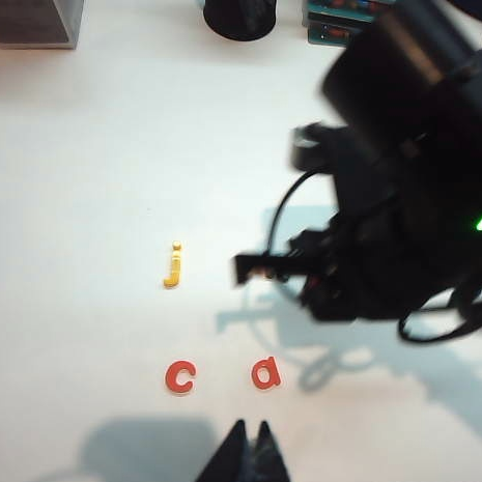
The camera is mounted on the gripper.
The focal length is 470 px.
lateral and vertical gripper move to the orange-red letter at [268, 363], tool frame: left: 0.016 m; down: 0.186 m
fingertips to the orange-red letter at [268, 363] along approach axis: 0.225 m
